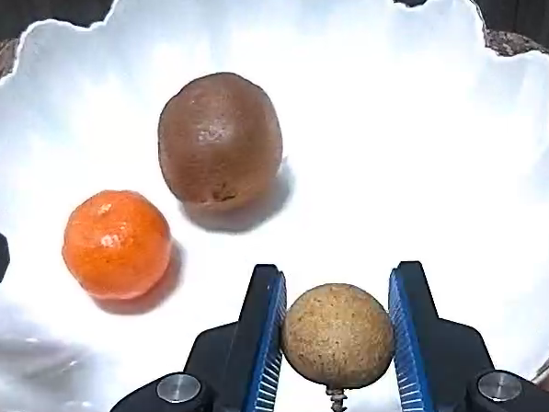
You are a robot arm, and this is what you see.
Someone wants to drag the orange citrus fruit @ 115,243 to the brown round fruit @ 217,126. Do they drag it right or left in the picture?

right

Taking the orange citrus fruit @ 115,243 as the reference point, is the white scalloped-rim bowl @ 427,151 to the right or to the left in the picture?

right

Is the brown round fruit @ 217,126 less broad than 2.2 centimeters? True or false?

false

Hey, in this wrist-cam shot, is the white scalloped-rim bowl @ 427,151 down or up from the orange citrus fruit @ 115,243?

up

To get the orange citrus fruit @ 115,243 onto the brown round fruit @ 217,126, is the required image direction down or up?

up

